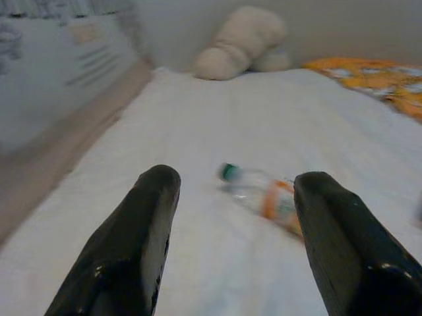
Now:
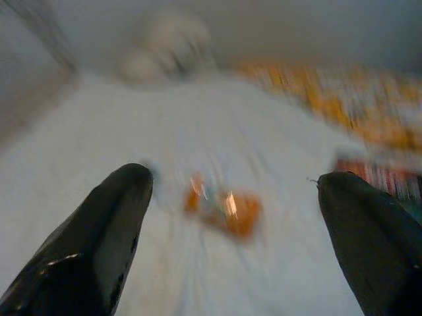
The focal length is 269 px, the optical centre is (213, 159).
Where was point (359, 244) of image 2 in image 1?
on the gripper
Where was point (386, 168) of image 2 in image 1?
out of view
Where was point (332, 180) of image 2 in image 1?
on the gripper
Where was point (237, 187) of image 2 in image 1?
hidden
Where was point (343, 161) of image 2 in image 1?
out of view
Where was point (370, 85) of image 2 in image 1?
out of view
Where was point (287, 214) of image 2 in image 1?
hidden
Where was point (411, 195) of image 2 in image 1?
out of view
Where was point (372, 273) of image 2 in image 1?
on the gripper
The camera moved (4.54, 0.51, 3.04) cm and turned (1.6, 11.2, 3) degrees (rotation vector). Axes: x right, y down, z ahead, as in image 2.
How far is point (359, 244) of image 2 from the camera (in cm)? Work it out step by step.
Match in image 1: it moves with the camera, so can't triangulate
Estimated depth ≈ 7.5 cm
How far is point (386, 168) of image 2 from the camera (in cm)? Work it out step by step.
Match in image 1: out of view, so can't triangulate
Estimated depth ≈ 42.9 cm
